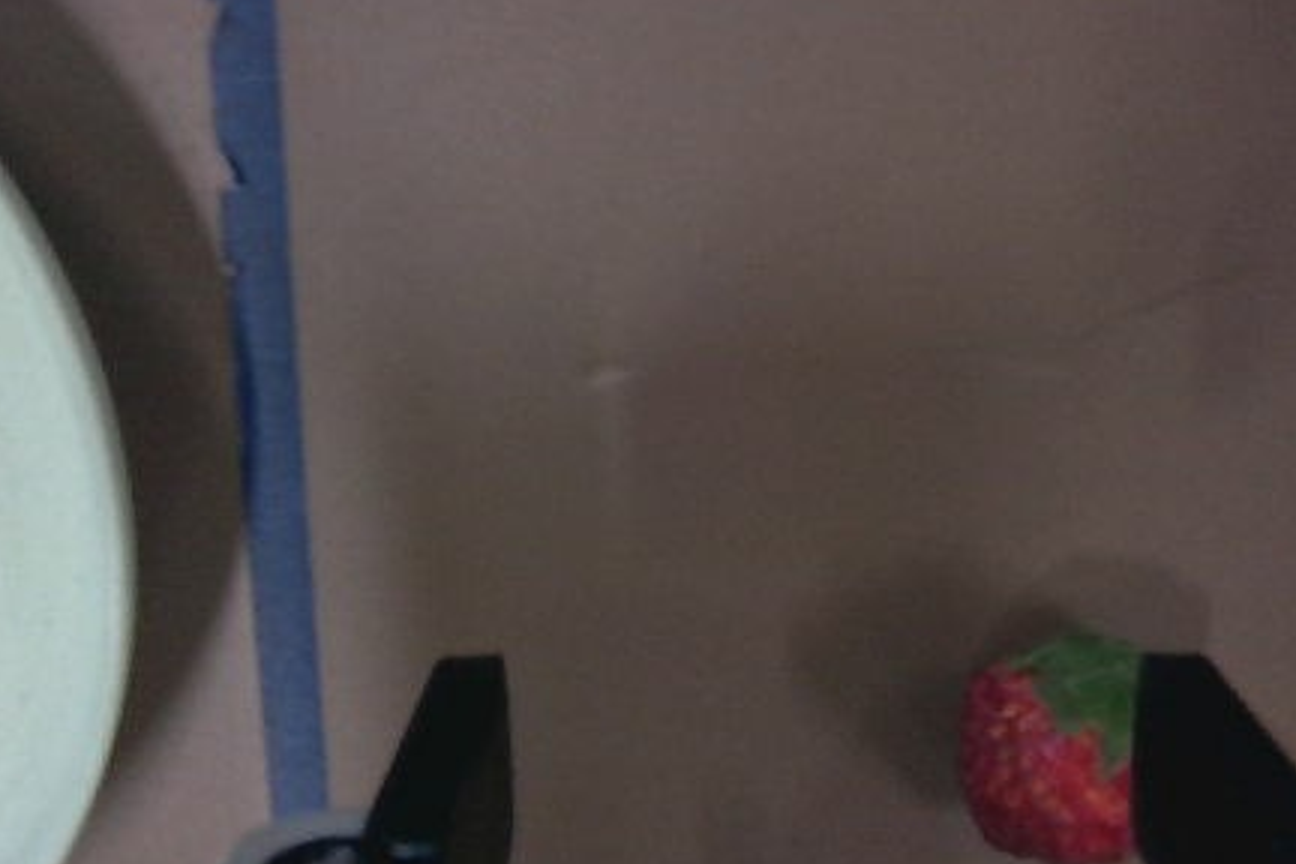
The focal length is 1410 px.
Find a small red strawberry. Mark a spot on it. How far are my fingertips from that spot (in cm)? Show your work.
Where the fingertips would meet: pixel (820, 730), depth ≈ 15.9 cm
Small red strawberry: pixel (1045, 712), depth ≈ 18.9 cm
Ahead = object depth - fingertip depth = 18.9 - 15.9 = 3.0 cm
Right of the fingertips ≈ 3.2 cm
Down from the fingertips ≈ 0.5 cm
Straight-line distance = √(ahead² + right² + down²) = √(3.0² + 3.2² + 0.5²) = 4.4 cm
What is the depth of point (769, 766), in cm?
22.1
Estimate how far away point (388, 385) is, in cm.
20.4
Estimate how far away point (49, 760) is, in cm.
20.5
